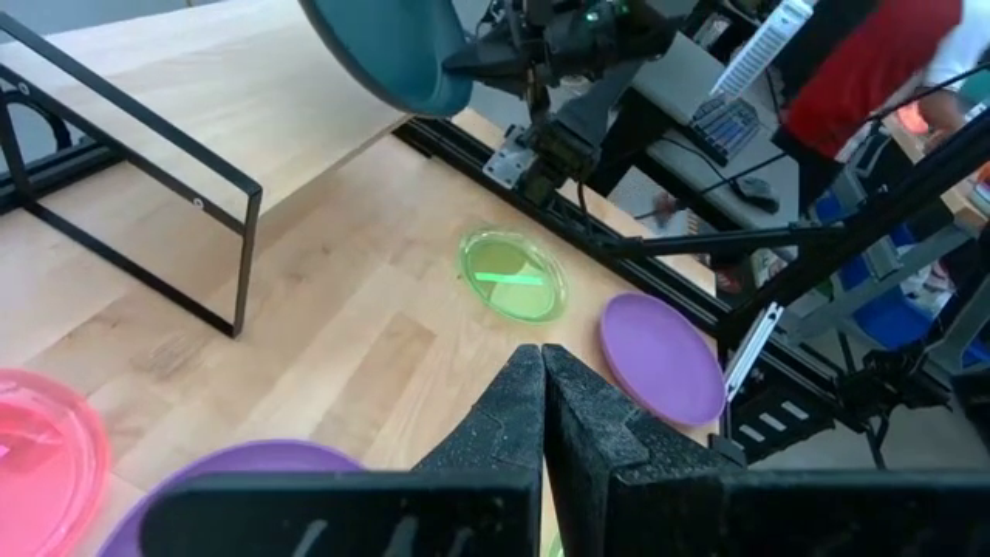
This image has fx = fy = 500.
The pink-red plate at (53, 435) lies roughly 37.6cm from the fingertips.
